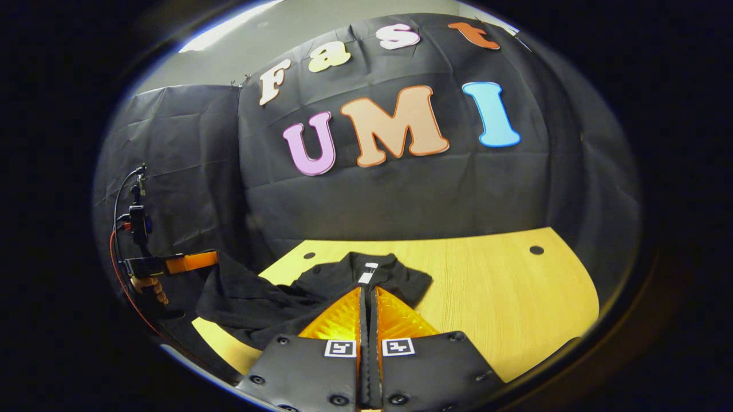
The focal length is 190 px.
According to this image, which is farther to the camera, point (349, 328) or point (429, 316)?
point (429, 316)

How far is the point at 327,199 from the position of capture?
841 mm

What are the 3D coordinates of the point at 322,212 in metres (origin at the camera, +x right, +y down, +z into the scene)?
(-0.186, -0.064, 0.880)

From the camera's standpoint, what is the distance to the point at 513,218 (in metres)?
0.558

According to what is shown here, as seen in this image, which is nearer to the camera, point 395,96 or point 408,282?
point 408,282

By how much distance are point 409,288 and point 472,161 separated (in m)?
0.527

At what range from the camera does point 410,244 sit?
678mm

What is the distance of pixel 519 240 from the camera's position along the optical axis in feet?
1.562

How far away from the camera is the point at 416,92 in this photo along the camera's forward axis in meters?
0.504

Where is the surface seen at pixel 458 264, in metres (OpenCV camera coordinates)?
(0.277, 0.131, 0.479)

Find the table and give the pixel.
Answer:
[504,303]

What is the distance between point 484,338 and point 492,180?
58.4cm

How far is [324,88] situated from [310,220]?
2.393ft

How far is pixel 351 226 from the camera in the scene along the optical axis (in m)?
0.856

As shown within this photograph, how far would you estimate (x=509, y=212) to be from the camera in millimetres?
558

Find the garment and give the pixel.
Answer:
[275,303]

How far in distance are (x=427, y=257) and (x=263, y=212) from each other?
948mm

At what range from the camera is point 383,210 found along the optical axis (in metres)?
0.765
